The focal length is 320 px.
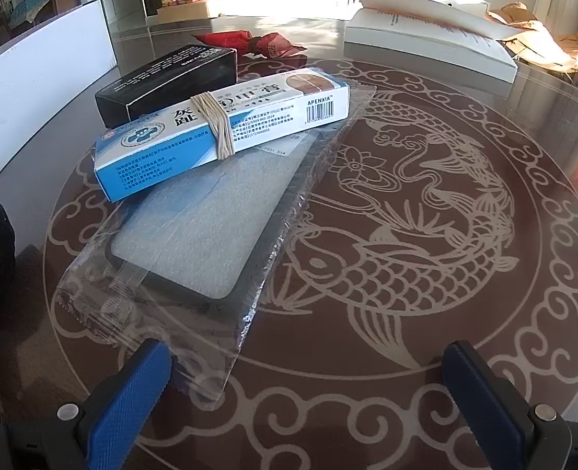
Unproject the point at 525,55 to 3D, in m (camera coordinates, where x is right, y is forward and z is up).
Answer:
(1.304, 1.229, 1.039)

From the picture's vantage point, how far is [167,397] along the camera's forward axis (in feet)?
0.339

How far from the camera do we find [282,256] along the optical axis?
0.462 ft

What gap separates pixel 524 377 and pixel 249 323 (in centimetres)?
11.7

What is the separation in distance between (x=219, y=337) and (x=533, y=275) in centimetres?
15.2

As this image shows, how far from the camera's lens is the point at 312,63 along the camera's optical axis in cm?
27.6

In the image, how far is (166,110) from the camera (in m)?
0.165

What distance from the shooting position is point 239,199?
0.148m

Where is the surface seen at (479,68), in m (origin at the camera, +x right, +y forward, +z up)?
(0.212, 0.282, 0.193)

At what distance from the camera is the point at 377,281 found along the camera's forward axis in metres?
0.131

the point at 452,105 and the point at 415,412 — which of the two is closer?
the point at 415,412

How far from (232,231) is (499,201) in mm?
149

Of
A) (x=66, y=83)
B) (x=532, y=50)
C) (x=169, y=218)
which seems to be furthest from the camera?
(x=532, y=50)

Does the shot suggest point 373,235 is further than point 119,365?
Yes

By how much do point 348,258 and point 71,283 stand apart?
138mm

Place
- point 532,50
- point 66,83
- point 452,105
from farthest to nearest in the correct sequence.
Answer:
point 532,50
point 66,83
point 452,105

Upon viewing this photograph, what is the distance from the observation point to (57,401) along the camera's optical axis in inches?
3.88

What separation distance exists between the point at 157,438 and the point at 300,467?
0.053 m

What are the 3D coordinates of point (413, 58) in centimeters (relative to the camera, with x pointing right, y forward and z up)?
(13.3, 29.6, 19.6)

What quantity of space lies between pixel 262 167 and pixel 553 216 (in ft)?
0.589

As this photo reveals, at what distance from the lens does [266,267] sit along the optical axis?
12.6cm

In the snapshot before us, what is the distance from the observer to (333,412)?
0.099 meters
